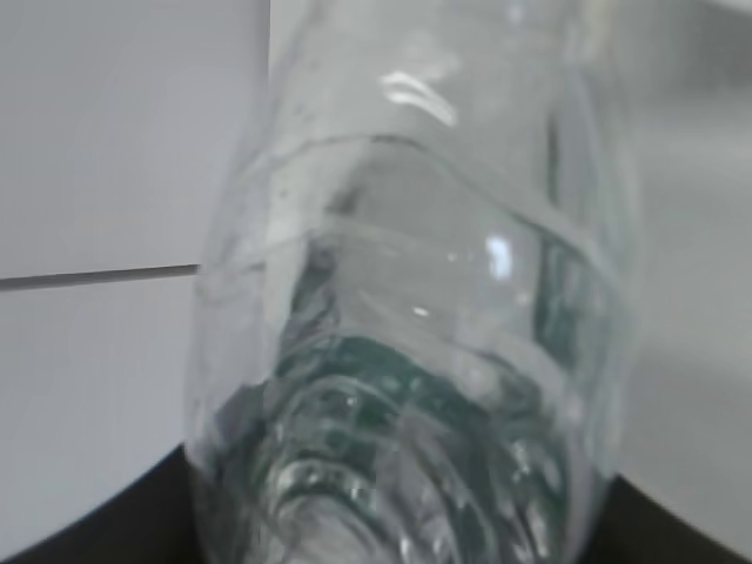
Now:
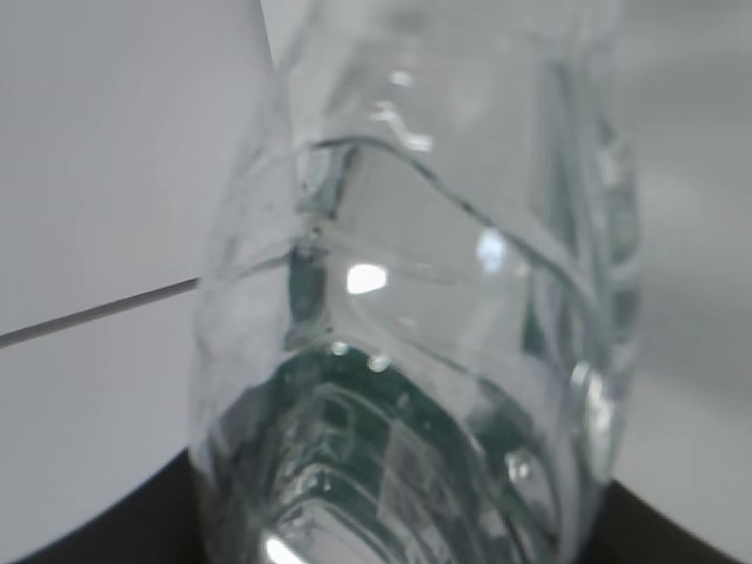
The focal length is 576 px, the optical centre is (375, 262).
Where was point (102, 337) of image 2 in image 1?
[25, 310]
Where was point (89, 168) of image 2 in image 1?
[56, 135]
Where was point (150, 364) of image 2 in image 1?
[69, 348]
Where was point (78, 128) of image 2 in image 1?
[54, 92]
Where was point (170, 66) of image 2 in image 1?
[163, 55]
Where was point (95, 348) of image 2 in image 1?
[15, 319]
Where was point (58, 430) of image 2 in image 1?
out of view
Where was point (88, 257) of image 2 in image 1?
[31, 224]
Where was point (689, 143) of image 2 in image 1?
[643, 234]
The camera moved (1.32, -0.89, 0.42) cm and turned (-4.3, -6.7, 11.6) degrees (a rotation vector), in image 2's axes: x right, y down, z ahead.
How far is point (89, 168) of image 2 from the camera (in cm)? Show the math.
Match in image 1: (56, 135)
Lens distortion: small
Without the rotation = (56, 135) rotated by (4.3, 6.7, -11.6) degrees = (113, 156)
Disparity in x = 113 - 89 = 24 px
Pixels from centre = 113 - 375 = -262 px
Depth = (focal length * move right - pixels from centre * move ahead) / disparity = (576 * 1.32 - (-262) * 0.42) / 24 = (760.32 - (-110.04)) / 24 = 870.36 / 24 = 36.3 cm
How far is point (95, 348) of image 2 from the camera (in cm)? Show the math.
Match in image 1: (15, 319)
Lens distortion: small
Without the rotation = (15, 319) rotated by (4.3, 6.7, -11.6) degrees = (118, 333)
Disparity in x = 118 - 95 = 23 px
Pixels from centre = 118 - 375 = -257 px
Depth = (focal length * move right - pixels from centre * move ahead) / disparity = (576 * 1.32 - (-257) * 0.42) / 23 = (760.32 - (-107.94)) / 23 = 868.26 / 23 = 37.8 cm
